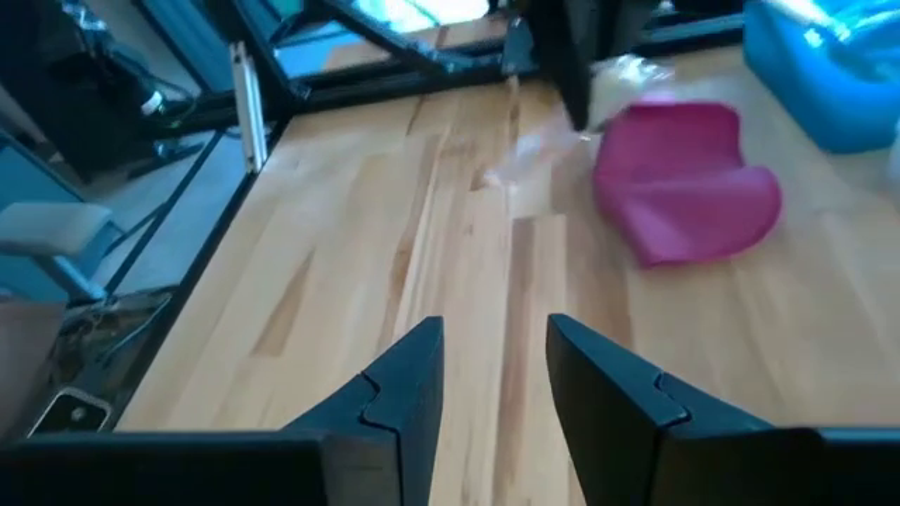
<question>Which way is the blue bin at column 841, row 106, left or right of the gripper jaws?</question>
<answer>right</answer>
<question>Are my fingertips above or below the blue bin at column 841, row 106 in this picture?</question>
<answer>below</answer>
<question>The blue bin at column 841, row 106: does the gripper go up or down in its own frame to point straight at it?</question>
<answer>up</answer>
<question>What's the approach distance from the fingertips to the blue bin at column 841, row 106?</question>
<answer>24.7 cm</answer>
